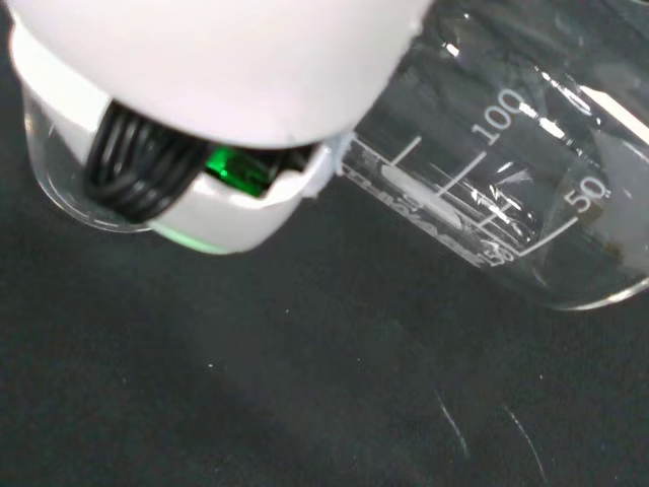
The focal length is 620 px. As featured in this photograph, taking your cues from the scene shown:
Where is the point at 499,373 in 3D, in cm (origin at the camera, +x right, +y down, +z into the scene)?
(7.2, 5.5, 26.2)

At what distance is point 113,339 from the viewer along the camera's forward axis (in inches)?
8.20

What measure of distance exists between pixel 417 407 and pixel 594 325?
103 mm

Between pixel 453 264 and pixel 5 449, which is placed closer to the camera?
pixel 5 449

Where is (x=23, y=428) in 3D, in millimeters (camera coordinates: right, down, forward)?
(-93, 57, 191)

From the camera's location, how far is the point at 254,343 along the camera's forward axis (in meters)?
0.23

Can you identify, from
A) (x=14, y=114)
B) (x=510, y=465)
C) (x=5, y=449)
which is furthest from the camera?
(x=510, y=465)

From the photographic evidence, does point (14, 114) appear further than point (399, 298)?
No

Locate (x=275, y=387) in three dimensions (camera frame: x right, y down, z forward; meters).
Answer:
(-0.019, 0.052, 0.225)

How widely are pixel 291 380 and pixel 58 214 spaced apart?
0.328 feet

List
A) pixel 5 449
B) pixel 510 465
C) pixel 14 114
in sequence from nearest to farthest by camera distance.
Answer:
pixel 5 449 → pixel 14 114 → pixel 510 465

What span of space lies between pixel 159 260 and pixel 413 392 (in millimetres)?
110

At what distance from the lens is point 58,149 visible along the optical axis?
0.21 metres

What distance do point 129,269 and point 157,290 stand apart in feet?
0.04

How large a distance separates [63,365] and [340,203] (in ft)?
0.39

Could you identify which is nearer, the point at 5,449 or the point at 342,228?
the point at 5,449

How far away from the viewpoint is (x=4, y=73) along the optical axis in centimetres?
21.8

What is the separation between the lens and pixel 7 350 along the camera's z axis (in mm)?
196

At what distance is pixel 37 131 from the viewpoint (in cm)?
21.3

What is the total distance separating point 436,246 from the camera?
0.27m

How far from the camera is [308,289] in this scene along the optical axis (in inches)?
9.45

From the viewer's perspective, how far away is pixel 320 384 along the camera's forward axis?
23.2cm

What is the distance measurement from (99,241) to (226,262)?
44 mm
